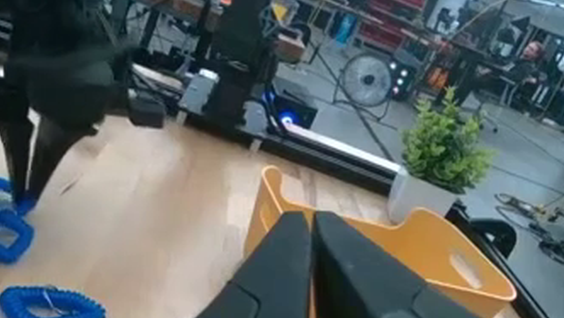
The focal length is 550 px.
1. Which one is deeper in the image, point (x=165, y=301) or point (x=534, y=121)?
Point (x=534, y=121).
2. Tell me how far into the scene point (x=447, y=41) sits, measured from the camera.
4.71 metres.
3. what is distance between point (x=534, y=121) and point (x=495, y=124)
0.38 metres.
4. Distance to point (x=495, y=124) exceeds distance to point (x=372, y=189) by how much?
3.81 metres.
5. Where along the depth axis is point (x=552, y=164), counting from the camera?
4.37 metres.
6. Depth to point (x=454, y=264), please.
0.52 metres.
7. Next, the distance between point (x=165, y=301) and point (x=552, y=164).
4.52 metres.
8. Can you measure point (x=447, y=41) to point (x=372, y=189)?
4.19 metres.
